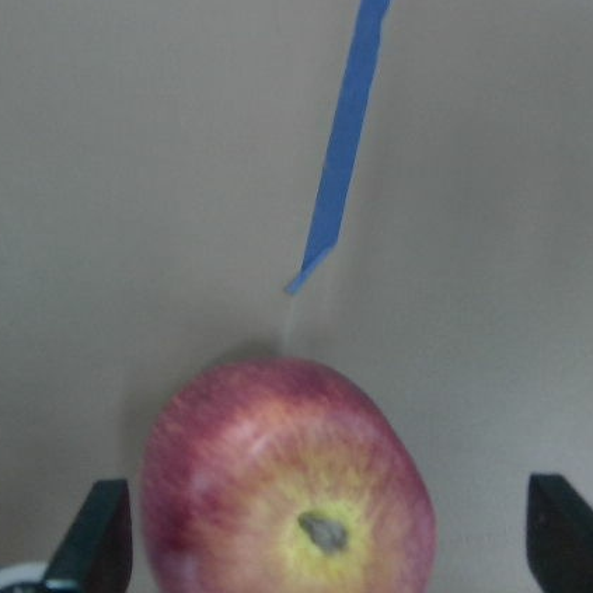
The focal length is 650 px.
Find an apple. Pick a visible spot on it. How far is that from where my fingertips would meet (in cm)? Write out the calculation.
Where the fingertips would meet: pixel (324, 492), depth ≈ 16.0 cm
Apple: pixel (285, 481), depth ≈ 14.4 cm
Forward = object depth - fingertip depth = 14.4 - 16.0 = -1.6 cm
Right of the fingertips ≈ -1.0 cm
Down from the fingertips ≈ -0.8 cm
Distance = √(forward² + right² + down²) = √((-1.6)² + (-1.0)² + (-0.8)²) = 2.0 cm
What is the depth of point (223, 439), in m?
0.15
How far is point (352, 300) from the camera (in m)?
0.21
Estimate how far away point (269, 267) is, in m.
0.20
